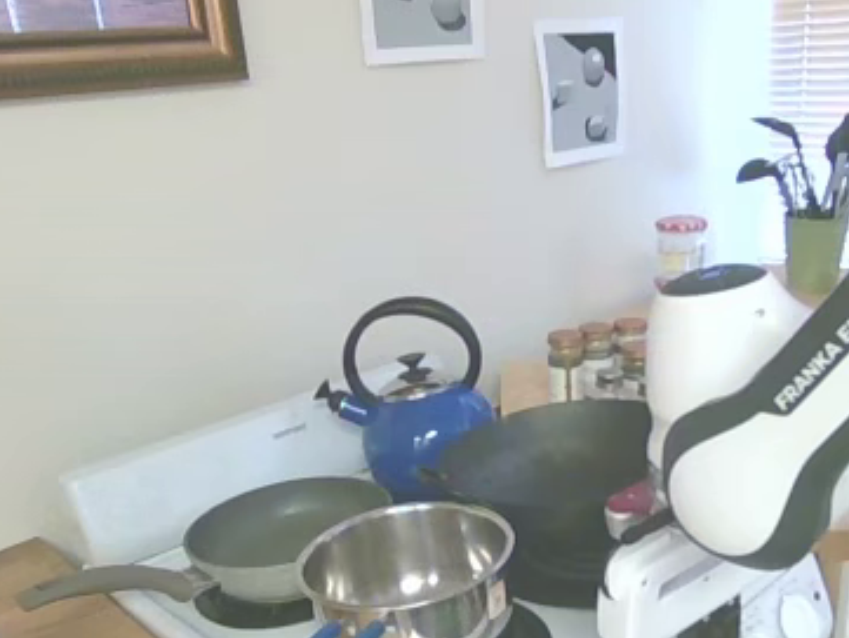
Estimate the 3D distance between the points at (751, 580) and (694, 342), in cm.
22.2
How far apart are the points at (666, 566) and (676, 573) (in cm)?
1.8
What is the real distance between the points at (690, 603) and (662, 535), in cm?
6.0
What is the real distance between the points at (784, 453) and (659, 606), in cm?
21.5
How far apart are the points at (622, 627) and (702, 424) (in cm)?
20.1
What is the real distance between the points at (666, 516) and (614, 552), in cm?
4.8
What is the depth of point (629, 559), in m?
0.629
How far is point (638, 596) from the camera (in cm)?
62.6
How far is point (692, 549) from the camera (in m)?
0.644
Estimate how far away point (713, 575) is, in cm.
67.0
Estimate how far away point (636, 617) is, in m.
0.632
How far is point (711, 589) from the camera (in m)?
0.674
